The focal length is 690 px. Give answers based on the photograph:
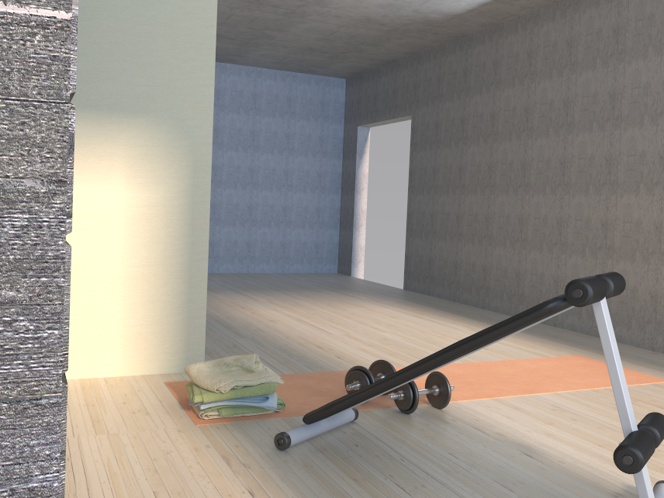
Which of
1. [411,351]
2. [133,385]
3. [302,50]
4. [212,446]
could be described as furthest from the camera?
[302,50]

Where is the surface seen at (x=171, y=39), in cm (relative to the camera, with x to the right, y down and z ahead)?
(-84, -109, 359)

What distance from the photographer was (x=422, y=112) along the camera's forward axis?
7.83 m

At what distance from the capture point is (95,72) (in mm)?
3449

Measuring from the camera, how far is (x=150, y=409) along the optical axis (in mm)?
3065

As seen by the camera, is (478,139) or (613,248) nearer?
(613,248)

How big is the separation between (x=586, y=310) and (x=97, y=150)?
12.9ft

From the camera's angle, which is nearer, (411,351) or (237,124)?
(411,351)

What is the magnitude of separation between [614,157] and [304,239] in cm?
511

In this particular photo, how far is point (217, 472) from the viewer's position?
2.38 metres

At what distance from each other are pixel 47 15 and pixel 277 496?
1.89 m

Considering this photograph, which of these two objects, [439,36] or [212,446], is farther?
[439,36]

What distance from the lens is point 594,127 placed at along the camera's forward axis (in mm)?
5442

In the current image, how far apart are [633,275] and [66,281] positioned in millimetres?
5102

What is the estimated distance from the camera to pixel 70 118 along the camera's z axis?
61cm

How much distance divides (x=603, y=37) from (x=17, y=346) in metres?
5.62

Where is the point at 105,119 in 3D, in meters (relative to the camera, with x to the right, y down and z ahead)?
(-1.15, -0.66, 3.49)

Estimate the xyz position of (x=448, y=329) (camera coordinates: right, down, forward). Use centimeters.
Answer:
(93, 64, 549)

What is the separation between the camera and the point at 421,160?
25.7 feet

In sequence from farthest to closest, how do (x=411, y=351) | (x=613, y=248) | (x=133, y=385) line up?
(x=613, y=248) → (x=411, y=351) → (x=133, y=385)

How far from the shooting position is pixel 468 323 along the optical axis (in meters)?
5.84

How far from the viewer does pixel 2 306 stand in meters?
0.60

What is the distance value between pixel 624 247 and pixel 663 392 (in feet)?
5.51
